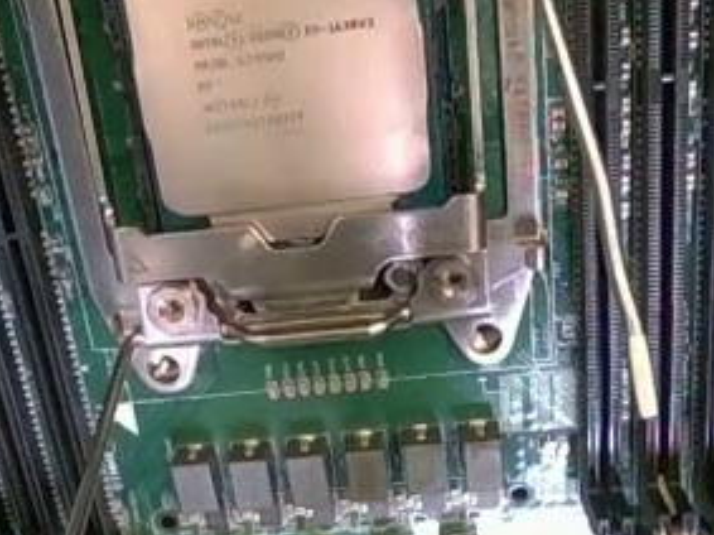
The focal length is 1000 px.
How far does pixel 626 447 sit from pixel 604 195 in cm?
4.8

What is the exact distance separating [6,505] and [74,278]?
0.161ft

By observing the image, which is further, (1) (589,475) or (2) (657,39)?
(1) (589,475)

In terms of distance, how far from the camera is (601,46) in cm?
15.6

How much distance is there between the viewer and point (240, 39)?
0.495 ft

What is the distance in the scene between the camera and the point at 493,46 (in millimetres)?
156

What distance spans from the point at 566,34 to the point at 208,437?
0.092m

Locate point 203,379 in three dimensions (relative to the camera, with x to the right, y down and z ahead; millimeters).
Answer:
(-27, 20, 176)

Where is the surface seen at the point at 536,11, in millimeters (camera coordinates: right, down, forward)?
(27, -38, 155)

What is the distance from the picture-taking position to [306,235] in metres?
0.161

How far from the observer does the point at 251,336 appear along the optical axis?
0.167 metres

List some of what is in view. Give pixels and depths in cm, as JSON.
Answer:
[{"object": "cpu", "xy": [283, 51], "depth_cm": 15.1}]

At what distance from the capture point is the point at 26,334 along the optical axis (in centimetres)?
17.2

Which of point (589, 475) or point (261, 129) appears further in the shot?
point (589, 475)

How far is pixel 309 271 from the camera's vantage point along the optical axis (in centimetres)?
16.2

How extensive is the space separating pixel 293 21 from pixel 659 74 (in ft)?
0.182

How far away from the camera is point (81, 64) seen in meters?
0.155
